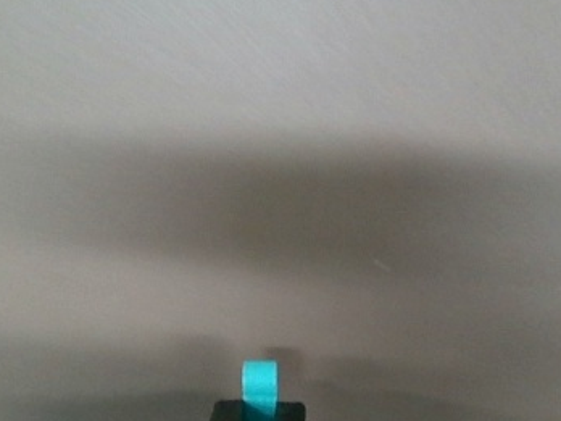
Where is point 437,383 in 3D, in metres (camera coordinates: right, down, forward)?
(0.044, 0.049, 0.175)

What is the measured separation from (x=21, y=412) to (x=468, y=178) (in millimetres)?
141

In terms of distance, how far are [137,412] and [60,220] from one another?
59mm

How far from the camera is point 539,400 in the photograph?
176 mm

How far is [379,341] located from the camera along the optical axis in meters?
0.173

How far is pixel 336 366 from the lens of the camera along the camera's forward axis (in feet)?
0.575

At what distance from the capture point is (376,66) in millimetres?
157

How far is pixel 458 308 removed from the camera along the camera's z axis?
170 millimetres

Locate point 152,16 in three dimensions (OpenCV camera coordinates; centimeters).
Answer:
(-3.2, -4.8, 15.6)

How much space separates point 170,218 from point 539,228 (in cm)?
9.9

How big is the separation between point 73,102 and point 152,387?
82 millimetres

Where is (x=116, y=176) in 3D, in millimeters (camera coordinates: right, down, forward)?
(-43, -9, 165)

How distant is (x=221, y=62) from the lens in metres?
0.158

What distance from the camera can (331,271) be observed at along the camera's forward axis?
0.556 ft

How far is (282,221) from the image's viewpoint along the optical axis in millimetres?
167

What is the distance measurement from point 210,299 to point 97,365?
1.50 inches

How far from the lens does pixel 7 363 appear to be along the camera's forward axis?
0.178m

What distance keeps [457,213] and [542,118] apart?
0.033 meters
